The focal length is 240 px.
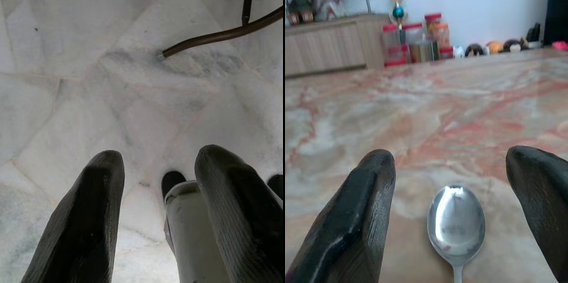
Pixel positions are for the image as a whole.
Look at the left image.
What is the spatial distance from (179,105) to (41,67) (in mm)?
418

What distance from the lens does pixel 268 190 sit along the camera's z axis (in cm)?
6.9

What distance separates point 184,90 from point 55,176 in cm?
43.0

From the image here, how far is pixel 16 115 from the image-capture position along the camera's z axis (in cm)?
69.8

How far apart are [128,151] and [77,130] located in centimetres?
15.7

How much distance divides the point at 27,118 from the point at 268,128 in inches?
26.35

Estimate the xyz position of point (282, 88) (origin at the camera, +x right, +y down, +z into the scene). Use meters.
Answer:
(0.379, -0.144, 0.641)

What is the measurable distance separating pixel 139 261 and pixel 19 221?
0.348 metres

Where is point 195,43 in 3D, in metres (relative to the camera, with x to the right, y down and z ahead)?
(0.131, -0.239, 0.582)

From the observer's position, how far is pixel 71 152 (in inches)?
26.53

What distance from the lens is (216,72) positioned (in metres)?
0.658

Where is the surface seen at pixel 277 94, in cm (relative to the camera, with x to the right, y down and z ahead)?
(36.5, -12.6, 64.0)

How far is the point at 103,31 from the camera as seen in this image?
70.2 centimetres

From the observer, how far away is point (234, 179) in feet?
0.230

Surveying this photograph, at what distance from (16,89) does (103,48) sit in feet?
0.930

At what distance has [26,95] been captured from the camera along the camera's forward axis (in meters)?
0.701

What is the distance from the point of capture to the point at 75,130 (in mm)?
679

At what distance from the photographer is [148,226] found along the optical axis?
0.636 metres
